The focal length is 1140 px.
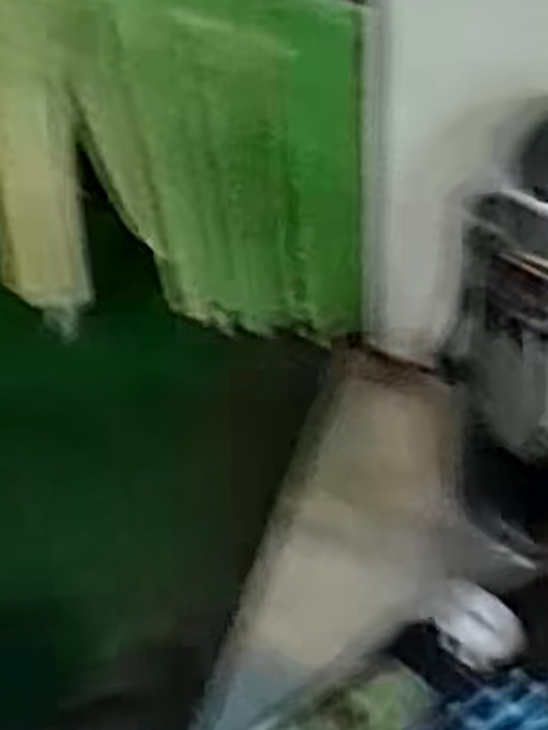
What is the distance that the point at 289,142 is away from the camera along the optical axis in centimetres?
58.8

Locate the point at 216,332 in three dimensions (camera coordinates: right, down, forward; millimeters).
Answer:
(-33, -18, 687)

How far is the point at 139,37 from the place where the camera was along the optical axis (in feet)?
1.881

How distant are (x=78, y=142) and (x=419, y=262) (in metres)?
0.199

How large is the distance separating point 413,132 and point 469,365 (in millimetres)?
111

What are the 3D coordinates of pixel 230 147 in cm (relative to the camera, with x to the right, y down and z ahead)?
(-2.1, -10.9, 60.6)

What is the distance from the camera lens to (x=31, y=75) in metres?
0.620

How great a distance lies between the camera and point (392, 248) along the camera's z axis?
0.601 meters

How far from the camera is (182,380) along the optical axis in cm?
69.3

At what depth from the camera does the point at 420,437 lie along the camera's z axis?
63.1 centimetres

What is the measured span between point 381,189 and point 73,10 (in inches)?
6.57

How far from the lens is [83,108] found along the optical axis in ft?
2.067

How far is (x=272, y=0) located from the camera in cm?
52.4

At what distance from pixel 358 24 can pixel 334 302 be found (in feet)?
0.570

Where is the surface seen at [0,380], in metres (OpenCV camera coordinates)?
(-0.166, 0.011, 0.721)

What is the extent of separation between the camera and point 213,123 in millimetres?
599

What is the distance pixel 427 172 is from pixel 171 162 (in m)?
0.148
